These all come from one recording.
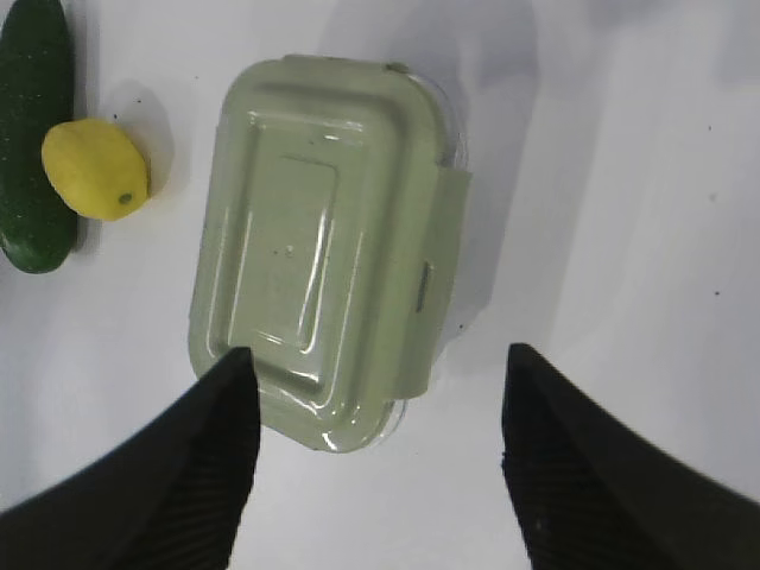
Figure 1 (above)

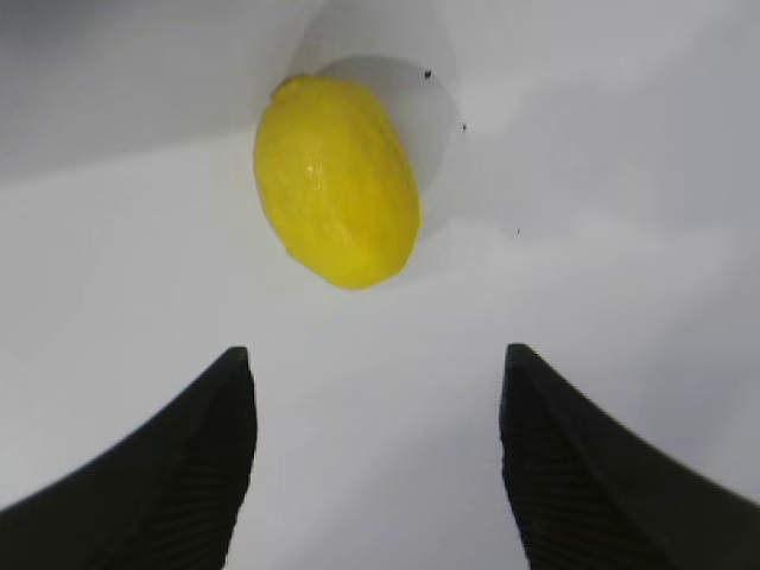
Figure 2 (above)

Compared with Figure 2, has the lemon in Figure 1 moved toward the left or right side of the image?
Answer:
left
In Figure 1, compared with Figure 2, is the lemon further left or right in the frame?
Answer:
left
